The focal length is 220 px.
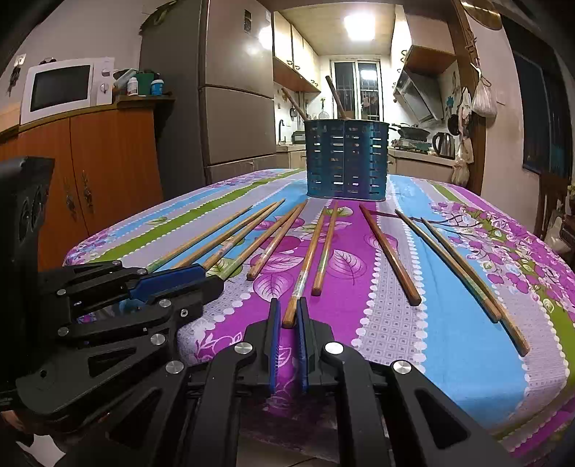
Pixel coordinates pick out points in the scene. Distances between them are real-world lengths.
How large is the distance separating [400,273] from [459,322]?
63mm

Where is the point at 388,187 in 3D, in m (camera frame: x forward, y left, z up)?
(0.472, -0.232, 0.109)

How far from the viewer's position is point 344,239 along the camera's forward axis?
227 millimetres

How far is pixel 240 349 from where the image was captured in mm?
76

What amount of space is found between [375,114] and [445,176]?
2.219 m

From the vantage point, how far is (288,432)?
0.074 m

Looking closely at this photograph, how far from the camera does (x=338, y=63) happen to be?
2725 mm

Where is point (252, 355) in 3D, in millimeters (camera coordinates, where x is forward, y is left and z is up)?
(73, 13, -45)

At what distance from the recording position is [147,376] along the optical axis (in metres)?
0.060

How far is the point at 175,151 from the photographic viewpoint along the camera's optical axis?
2.960 feet

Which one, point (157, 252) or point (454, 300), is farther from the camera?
point (157, 252)

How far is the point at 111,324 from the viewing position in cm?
7.2

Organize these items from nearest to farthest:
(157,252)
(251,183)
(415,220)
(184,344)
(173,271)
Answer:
(184,344), (173,271), (157,252), (415,220), (251,183)

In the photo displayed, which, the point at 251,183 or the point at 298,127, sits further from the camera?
the point at 298,127

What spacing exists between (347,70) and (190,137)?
3186mm

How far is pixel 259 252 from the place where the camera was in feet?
0.688

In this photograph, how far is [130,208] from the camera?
75.5cm

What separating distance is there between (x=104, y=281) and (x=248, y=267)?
116 mm

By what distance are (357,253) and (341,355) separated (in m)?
0.136

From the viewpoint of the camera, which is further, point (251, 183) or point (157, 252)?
point (251, 183)

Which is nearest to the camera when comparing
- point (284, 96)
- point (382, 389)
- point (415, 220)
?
point (382, 389)

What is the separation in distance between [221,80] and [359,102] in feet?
9.644

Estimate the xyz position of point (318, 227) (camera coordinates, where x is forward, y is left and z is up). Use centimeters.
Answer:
(25.6, -3.6, 0.7)
